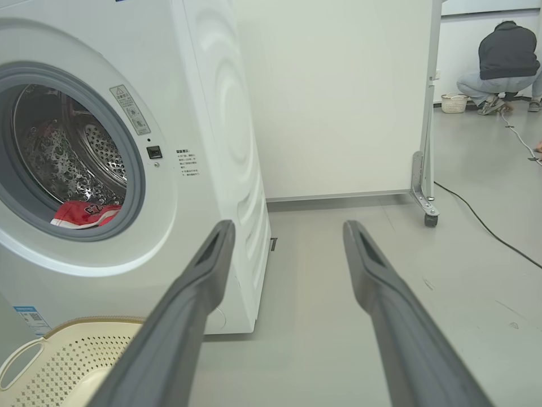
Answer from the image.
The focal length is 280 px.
(1) What distance separates the surface at [81, 348] from the camera?
Solution: About 597 millimetres.
(2) At what distance from the camera does the surface at [397, 211] appear?
Solution: It's 1135 millimetres away.
(3) Range to the surface at [282, 138]?
Solution: I'd estimate 1057 millimetres.
